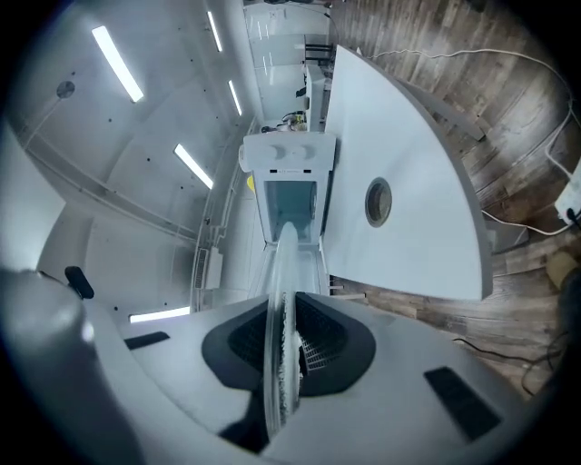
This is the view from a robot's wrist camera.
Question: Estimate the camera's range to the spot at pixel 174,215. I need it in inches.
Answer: 93.2 inches

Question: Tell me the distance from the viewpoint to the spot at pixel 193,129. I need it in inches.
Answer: 94.2 inches

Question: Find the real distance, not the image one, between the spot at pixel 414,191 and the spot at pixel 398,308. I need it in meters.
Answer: 1.275 meters

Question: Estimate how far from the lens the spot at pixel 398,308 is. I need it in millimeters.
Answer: 861 millimeters

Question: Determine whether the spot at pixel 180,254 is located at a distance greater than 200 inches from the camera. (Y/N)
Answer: N

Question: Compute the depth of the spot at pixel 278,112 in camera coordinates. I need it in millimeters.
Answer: 3643 millimeters

